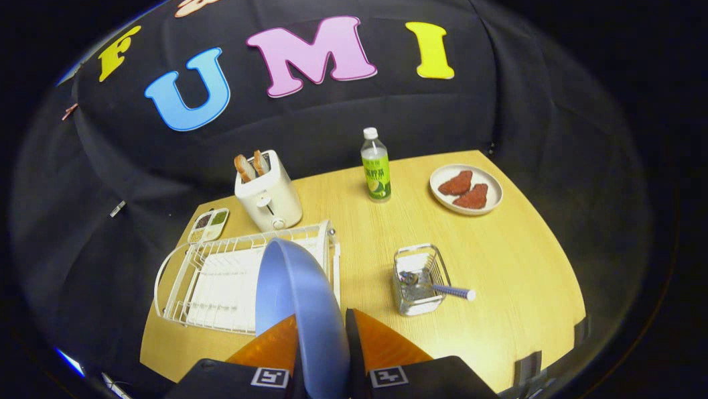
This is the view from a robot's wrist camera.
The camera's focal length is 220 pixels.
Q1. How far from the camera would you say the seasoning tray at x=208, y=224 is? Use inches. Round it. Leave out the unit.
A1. 24

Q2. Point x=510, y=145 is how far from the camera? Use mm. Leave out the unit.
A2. 778

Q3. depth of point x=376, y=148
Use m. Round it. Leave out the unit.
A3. 0.49

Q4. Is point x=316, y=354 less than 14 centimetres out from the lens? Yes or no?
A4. Yes

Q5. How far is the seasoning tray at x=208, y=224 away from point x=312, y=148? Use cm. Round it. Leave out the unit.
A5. 47

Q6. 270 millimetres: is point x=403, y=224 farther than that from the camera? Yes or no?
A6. Yes

